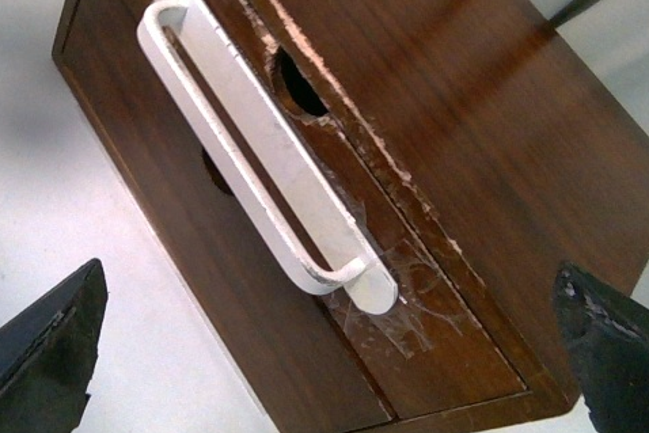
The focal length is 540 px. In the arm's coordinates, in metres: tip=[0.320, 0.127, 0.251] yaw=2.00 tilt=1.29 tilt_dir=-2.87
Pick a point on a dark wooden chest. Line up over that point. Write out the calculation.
Dark wooden chest: at (451, 65)
Spot straight below the gripper: below the picture
Offset right in the picture ≈ 0.130 m
Offset up in the picture ≈ 0.190 m
Picture right, in the arm's axes = (cos(yaw), sin(yaw)) = (cos(2.00), sin(2.00)) = (-0.416, 0.909)
Picture up, in the arm's axes = (-sin(yaw), cos(yaw)) = (-0.909, -0.416)
Move = offset right × picture right + offset up × picture up = 0.130 × (-0.416, 0.909) + 0.190 × (-0.909, -0.416) = (-0.227, 0.039) m
Target = tip + move = (0.320, 0.127) + (-0.227, 0.039) = (0.093, 0.166) m
Length of the move = √((-0.227)² + 0.039²) = 0.230 m
Already lined up (within 0.02 m)? 0.230 ≥ 0.02, so no
